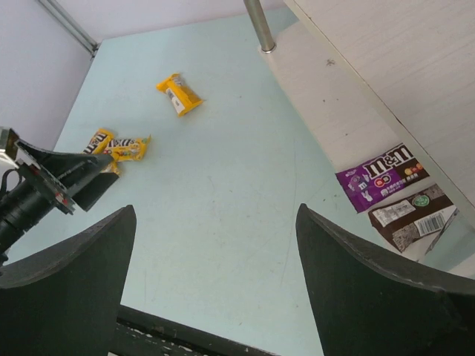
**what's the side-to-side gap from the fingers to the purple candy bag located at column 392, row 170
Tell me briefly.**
It's 9.2 inches right.

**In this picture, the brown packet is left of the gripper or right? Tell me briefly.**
Hmm, right.

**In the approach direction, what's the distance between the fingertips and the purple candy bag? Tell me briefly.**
Approximately 7.5 inches.

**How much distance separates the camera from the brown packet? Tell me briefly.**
Depth: 15.3 inches.

